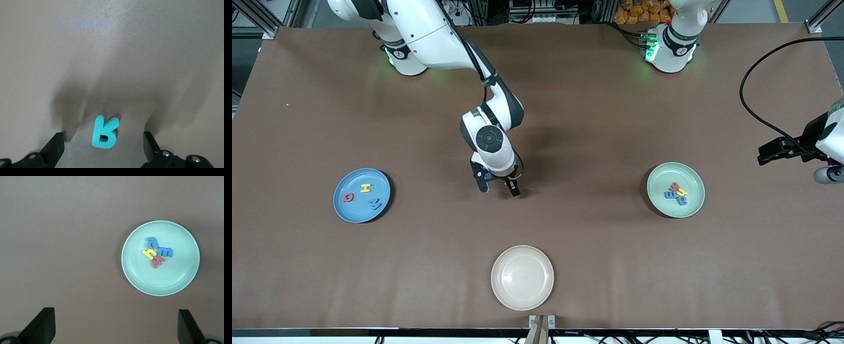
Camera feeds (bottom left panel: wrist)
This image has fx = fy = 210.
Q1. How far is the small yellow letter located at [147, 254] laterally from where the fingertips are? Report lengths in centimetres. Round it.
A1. Roughly 6 cm to the right for the small yellow letter located at [147, 254].

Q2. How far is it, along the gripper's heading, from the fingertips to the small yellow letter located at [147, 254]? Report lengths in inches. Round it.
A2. Around 15 in forward.

